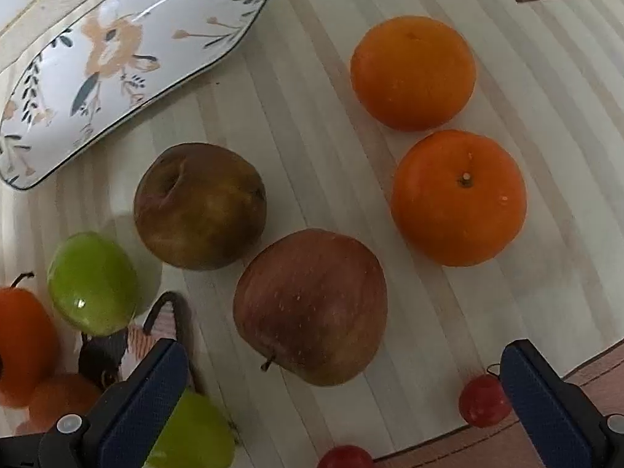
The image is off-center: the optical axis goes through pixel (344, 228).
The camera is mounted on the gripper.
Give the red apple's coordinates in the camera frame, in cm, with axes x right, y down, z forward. [-1.1, 2.7, 14.2]
